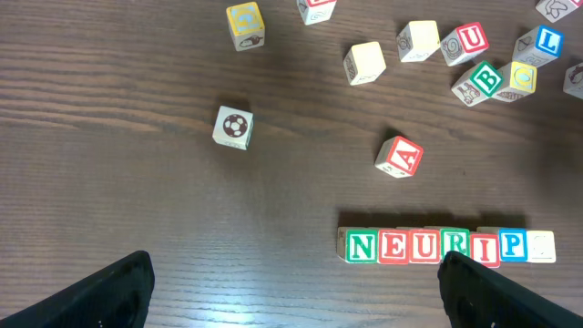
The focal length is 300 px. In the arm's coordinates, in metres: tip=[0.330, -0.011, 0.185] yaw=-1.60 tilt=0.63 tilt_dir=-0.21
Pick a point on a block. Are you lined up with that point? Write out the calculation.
Block: pixel (417, 37)
Where the gripper would land if lowered straight down: (265, 231)
Gap right in the picture ≈ 0.147 m
Gap up in the picture ≈ 0.194 m
Picture right, in the arm's axes = (cos(yaw), sin(yaw)) = (cos(-1.60), sin(-1.60)) = (-0.029, -1.000)
Picture up, in the arm's axes = (-sin(yaw), cos(yaw)) = (1.000, -0.029)
Move = gap right · picture right + gap up · picture up = 0.147 · (-0.029, -1.000) + 0.194 · (1.000, -0.029) = (0.190, -0.153) m
New position = tip + move = (0.330, -0.011) + (0.190, -0.153) = (0.520, -0.164) m
Distance to move = √(0.190² + (-0.153)²) = 0.244 m
Lined up (within 0.02 m)? 0.244 ≥ 0.02, so no
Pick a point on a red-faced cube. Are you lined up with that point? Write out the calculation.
Red-faced cube: pixel (402, 153)
Where the gripper would land if lowered straight down: (265, 231)
Gap right in the picture ≈ 0.125 m
Gap up in the picture ≈ 0.075 m
Picture right, in the arm's axes = (cos(yaw), sin(yaw)) = (cos(-1.60), sin(-1.60)) = (-0.029, -1.000)
Picture up, in the arm's axes = (-sin(yaw), cos(yaw)) = (1.000, -0.029)
Move = gap right · picture right + gap up · picture up = 0.125 · (-0.029, -1.000) + 0.075 · (1.000, -0.029) = (0.071, -0.127) m
New position = tip + move = (0.330, -0.011) + (0.071, -0.127) = (0.401, -0.138) m
Distance to move = √(0.071² + (-0.127)²) = 0.145 m
Lined up (within 0.02 m)? 0.145 ≥ 0.02, so no
